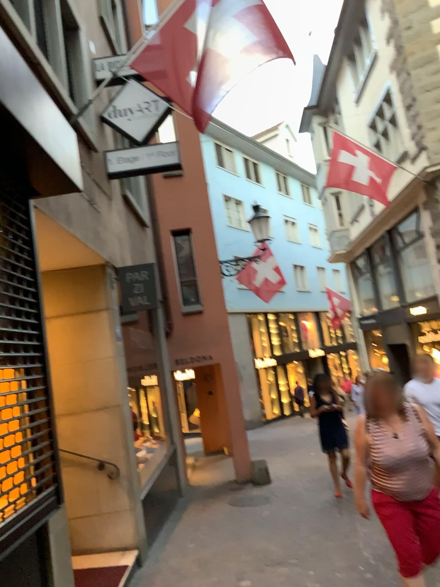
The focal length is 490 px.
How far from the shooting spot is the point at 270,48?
387 cm

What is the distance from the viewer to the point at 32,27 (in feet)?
12.1

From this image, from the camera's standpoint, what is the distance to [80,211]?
434 centimetres

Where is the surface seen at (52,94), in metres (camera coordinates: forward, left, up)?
(3.00, 1.02, 1.18)

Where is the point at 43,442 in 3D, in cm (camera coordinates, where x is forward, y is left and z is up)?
(277, 99, -88)

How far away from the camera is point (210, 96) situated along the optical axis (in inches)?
150

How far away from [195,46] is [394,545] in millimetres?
4135

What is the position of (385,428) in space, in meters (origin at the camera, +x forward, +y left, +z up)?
(3.09, -1.05, -0.89)

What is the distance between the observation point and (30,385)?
281cm

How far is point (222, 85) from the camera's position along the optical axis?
12.3 ft

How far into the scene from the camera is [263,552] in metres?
4.58

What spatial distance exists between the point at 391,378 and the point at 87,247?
2832 mm

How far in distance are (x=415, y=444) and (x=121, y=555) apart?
278cm

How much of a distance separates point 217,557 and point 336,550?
112cm

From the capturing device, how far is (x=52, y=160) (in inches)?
109

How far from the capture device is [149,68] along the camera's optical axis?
14.5 feet
